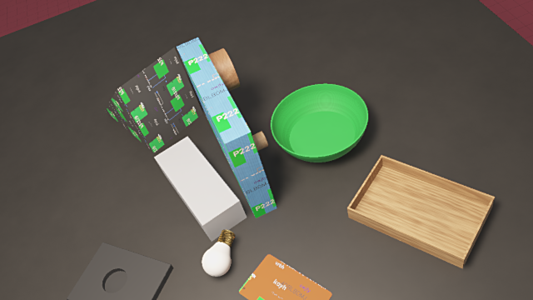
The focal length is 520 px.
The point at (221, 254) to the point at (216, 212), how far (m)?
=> 0.05
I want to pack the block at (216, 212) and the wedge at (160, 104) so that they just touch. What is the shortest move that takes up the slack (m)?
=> 0.04
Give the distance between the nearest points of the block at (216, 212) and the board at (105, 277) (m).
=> 0.05
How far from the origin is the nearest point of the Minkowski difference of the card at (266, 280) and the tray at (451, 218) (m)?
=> 0.08
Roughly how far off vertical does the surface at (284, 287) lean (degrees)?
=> 90
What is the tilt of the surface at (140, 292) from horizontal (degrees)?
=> 0
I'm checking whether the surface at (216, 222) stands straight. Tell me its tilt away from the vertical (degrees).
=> 1
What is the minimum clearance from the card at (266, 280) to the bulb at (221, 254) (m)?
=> 0.02
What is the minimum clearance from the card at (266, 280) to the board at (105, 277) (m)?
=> 0.09
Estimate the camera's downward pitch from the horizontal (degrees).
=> 49
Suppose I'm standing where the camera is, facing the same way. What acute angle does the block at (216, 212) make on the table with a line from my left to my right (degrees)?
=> 56
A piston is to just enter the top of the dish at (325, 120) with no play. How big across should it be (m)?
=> 0.12
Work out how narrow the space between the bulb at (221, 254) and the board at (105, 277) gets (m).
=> 0.04
